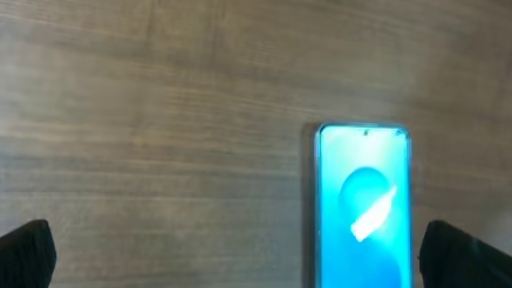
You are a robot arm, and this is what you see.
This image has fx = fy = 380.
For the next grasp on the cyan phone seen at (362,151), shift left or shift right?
Right
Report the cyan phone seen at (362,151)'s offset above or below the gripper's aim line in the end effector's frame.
Down 5.5 cm
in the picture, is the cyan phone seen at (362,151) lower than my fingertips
No
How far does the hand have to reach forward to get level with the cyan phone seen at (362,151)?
12.5 cm
